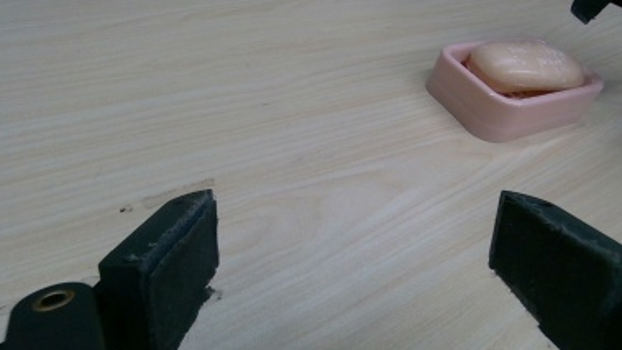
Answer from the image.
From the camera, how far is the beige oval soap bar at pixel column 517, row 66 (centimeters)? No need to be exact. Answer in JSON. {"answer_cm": 26}
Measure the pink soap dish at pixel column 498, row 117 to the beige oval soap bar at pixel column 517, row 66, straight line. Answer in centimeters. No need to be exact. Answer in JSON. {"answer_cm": 5}
